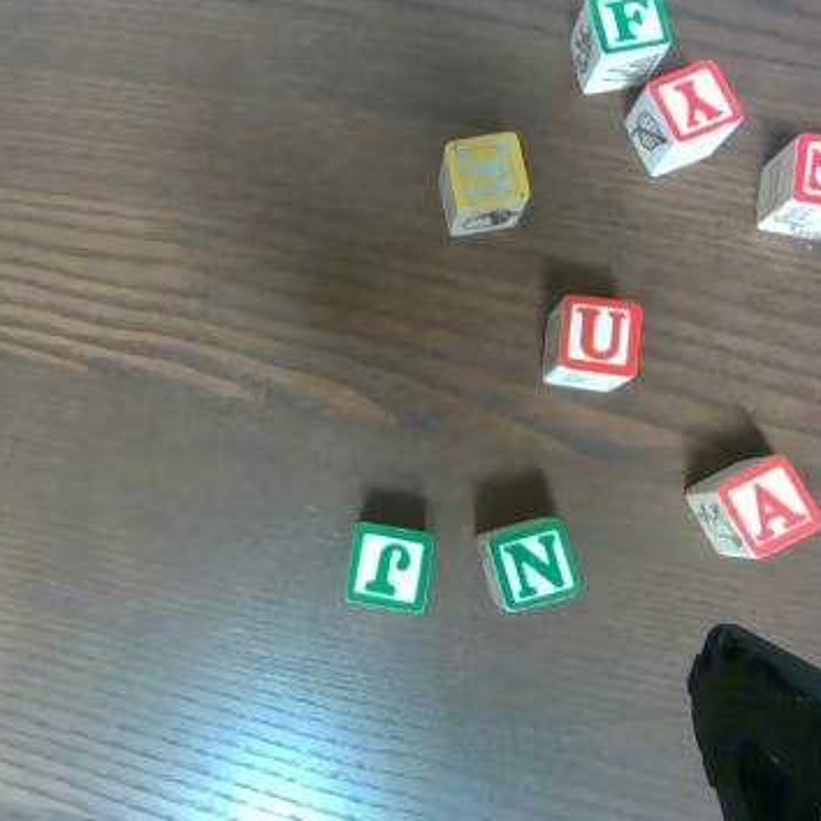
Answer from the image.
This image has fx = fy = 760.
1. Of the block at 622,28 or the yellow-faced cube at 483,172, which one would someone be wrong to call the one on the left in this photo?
the block
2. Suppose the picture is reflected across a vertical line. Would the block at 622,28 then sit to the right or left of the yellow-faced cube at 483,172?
left
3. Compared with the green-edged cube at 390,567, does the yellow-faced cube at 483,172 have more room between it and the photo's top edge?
no
